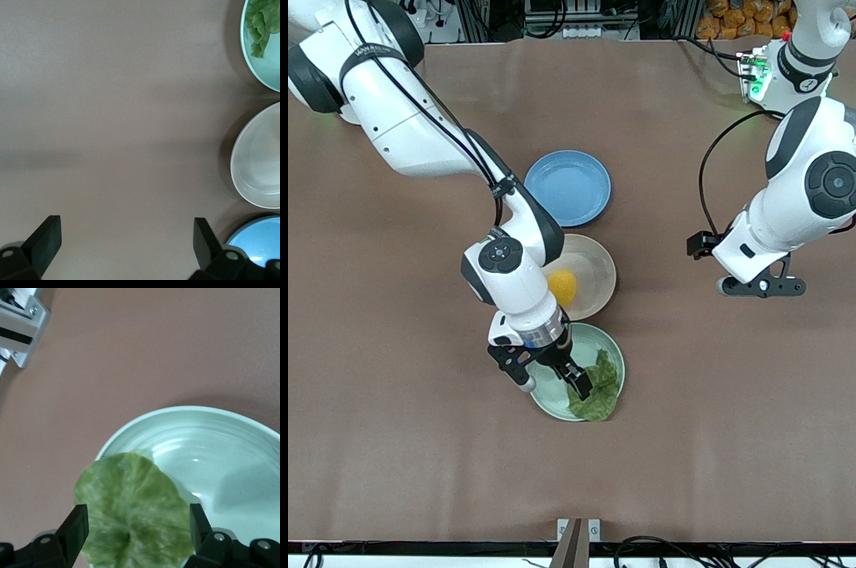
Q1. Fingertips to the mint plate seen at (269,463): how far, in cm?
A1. 9.5

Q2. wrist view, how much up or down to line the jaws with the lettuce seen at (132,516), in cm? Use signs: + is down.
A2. 1.1

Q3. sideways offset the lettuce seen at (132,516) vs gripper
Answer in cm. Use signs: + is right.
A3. -0.6

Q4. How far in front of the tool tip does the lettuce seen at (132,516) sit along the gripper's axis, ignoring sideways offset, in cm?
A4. 1.3

